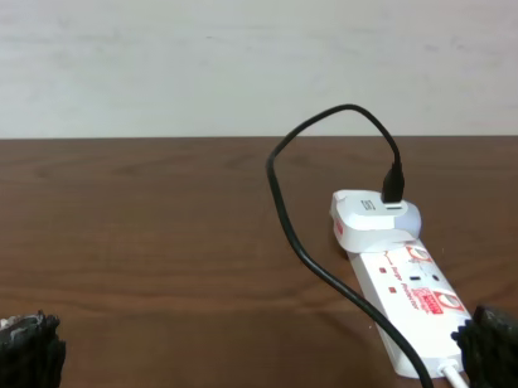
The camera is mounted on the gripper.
Would a 0.12 m advance along the gripper axis move the fingertips beyond the level of the white adapter at (371, 214)?
no
To move the socket at (408, 301) onto the spot where the white adapter at (371, 214) is, which way and how far in camera left/right, up/down and forward/back? Measure in m. Round it. Use signs: + is right and down and forward.
[-0.01, -0.06, +0.05]
